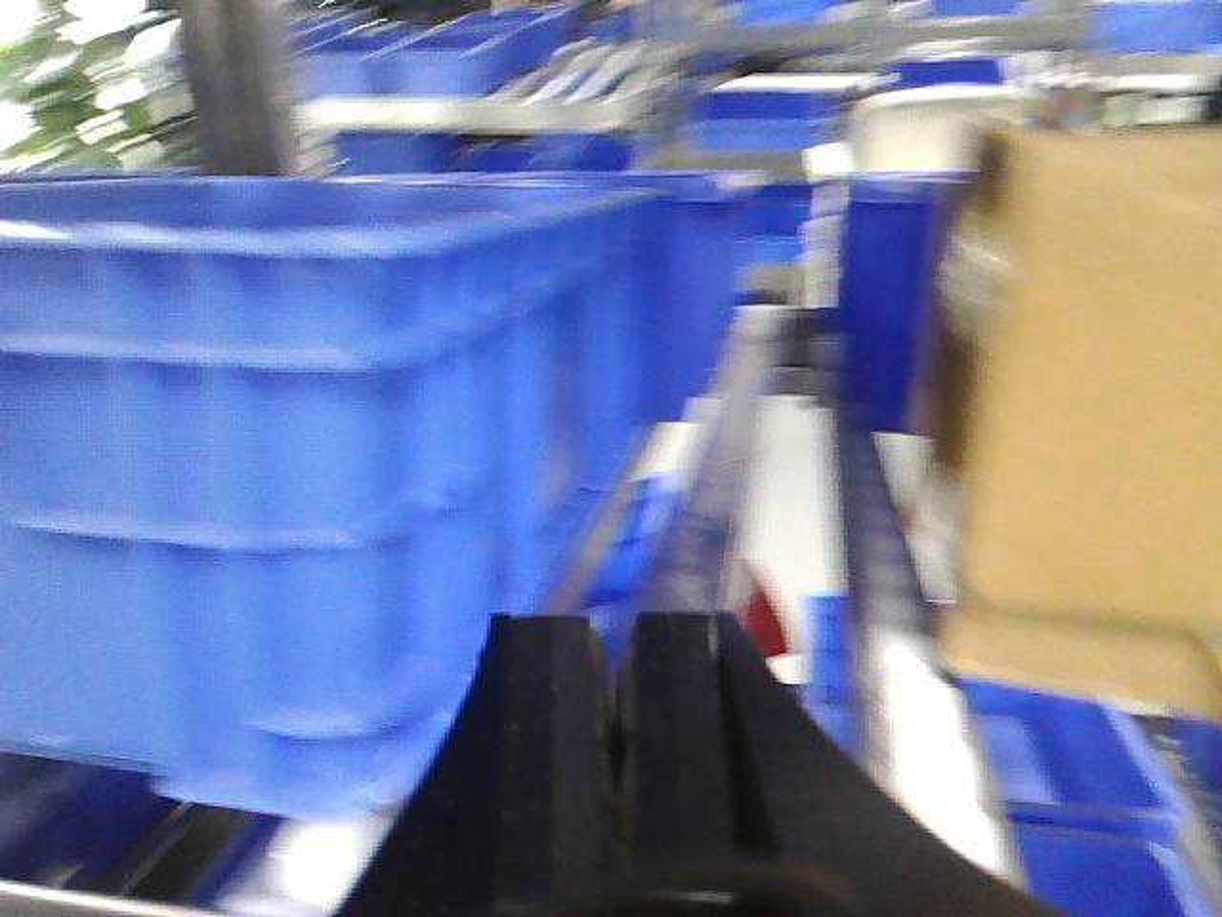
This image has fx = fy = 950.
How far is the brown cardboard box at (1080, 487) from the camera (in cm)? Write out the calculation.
True size ≈ 17.3 cm
Edges: (1080, 136), (1080, 686)
Size in the image = 686 - 136 = 550 px
Depth = focal length · true size / size in the image = 950 · 17.3 / 550 = 29.9 cm
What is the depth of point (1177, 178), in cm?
26.6
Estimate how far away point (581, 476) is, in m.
0.49
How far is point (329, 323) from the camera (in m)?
0.22
